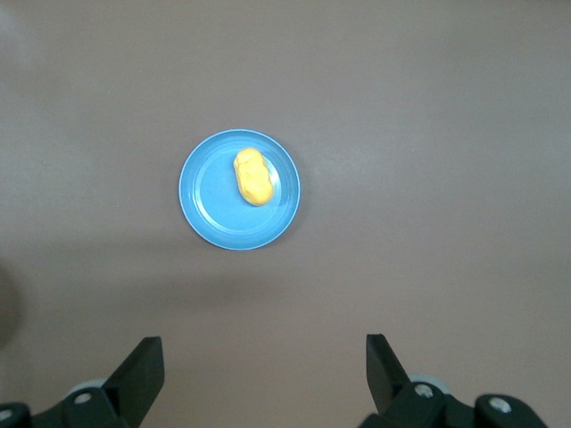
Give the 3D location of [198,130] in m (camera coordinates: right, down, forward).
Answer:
(-0.149, -0.142, 0.577)

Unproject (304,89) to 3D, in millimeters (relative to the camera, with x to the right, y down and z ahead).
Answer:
(29, -212, 580)

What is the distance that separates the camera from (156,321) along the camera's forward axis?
595 millimetres

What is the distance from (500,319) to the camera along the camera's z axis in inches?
24.44

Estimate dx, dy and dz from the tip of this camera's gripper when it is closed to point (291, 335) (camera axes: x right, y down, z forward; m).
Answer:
(0.017, 0.152, 0.443)

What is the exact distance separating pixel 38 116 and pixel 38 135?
3.2 centimetres

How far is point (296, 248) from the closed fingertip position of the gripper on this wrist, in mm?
434

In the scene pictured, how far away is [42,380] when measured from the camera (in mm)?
594

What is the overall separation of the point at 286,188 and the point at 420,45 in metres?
0.34

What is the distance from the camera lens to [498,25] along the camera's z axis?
1.922 feet

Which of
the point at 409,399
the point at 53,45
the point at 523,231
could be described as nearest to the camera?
the point at 409,399

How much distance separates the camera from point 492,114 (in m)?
0.60

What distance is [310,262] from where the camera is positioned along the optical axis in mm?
600

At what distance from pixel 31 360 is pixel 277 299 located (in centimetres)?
43.7

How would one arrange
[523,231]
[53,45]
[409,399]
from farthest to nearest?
[523,231] → [53,45] → [409,399]

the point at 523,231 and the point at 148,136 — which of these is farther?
the point at 523,231

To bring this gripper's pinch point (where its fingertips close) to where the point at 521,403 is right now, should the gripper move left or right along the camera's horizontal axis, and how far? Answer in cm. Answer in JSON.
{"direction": "right", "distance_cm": 7.6}

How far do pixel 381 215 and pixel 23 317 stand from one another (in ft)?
2.10

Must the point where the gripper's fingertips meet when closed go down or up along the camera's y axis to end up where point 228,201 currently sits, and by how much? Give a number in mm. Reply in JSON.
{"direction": "up", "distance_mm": 82}

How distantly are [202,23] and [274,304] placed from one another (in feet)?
1.60

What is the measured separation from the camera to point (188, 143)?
0.58 m

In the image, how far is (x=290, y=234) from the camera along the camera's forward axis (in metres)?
0.59

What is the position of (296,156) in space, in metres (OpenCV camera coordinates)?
(0.015, -0.100, 0.587)

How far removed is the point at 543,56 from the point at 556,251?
34.4cm

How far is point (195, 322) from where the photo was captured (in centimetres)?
59.8

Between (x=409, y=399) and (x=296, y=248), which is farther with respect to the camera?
(x=296, y=248)

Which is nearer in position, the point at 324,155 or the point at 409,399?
the point at 409,399
